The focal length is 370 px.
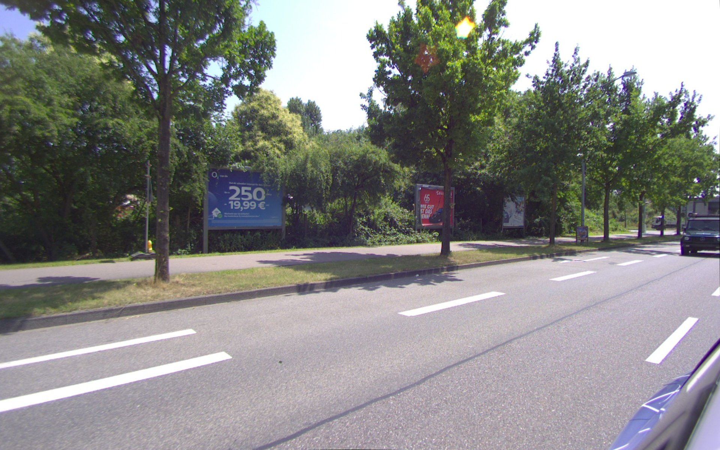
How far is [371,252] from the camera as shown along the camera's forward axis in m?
15.0

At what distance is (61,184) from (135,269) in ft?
23.2

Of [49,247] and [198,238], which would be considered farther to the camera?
[198,238]

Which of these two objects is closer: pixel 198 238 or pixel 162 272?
pixel 162 272

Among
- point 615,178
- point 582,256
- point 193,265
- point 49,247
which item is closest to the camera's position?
point 193,265

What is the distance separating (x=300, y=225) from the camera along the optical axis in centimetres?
2252

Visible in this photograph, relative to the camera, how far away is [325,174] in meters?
18.4

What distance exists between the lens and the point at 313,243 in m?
18.2

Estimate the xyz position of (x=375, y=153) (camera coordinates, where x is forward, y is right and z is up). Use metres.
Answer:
(19.76, 1.07, 3.44)

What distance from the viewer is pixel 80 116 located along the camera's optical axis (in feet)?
41.7

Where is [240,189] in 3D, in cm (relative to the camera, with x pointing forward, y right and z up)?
(1725, -532, 138)

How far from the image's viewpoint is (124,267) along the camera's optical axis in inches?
384

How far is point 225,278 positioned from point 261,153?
10399mm

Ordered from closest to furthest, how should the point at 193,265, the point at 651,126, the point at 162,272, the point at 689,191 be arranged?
the point at 162,272, the point at 193,265, the point at 651,126, the point at 689,191

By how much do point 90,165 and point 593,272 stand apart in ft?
52.5

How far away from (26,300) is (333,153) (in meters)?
15.0

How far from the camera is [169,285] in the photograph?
743 cm

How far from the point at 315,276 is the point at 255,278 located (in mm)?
1396

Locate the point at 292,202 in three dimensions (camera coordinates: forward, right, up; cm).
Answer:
(1932, -326, 91)

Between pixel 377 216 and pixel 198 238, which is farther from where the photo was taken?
pixel 377 216

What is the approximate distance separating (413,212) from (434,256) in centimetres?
1171

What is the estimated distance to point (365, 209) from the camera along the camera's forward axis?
23365 millimetres

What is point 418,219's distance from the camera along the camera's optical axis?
2426cm
